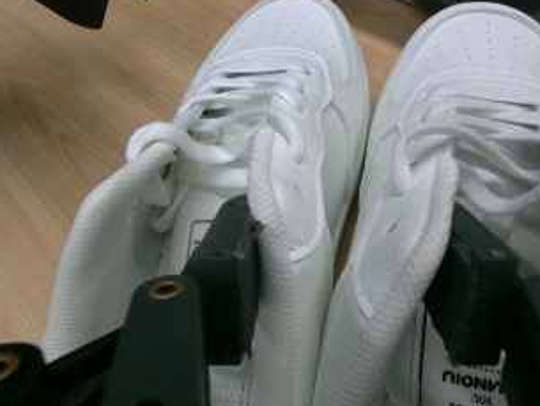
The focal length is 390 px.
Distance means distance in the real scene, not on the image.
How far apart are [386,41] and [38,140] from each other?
25.1cm

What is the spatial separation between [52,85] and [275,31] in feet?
0.681

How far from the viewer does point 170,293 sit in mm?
70

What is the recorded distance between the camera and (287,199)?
0.323 ft

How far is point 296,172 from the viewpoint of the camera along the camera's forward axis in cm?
11.1

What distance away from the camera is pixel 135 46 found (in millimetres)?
314

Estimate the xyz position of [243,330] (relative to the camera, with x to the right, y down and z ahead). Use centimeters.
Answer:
(-0.5, 2.5, 7.5)

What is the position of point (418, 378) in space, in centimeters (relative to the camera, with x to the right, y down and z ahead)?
(3.8, 4.4, 9.3)

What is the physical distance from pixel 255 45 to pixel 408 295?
0.146m

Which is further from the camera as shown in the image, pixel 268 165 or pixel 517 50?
pixel 517 50

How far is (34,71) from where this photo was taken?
32.5 centimetres

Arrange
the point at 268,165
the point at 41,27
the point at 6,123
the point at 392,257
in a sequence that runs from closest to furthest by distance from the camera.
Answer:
the point at 392,257
the point at 268,165
the point at 6,123
the point at 41,27

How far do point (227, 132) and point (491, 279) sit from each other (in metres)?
0.103

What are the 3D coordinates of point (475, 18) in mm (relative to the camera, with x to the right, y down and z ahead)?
(93, -84, 165)

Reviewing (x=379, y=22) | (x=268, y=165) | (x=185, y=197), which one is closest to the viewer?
(x=268, y=165)

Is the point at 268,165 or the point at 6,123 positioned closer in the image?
the point at 268,165

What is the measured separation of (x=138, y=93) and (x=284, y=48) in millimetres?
150

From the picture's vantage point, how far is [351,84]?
0.173 m

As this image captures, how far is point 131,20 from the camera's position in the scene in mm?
334

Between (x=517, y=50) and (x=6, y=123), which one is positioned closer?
(x=517, y=50)

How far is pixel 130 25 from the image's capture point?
0.331 m

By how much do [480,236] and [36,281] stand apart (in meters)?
0.229

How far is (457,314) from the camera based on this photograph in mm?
72
